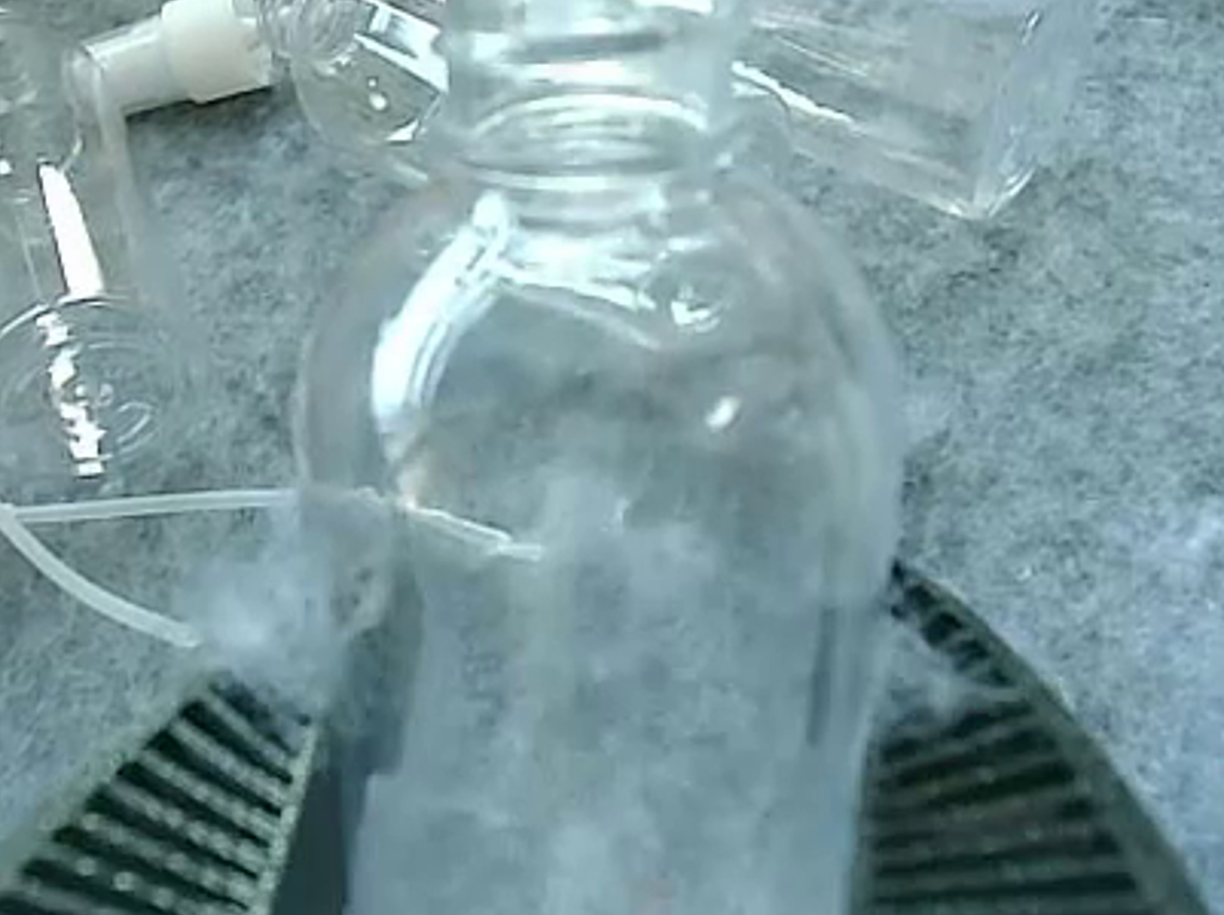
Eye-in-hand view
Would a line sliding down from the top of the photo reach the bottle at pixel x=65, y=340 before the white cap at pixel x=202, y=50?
No.
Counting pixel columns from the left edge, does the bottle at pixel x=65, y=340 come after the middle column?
No.
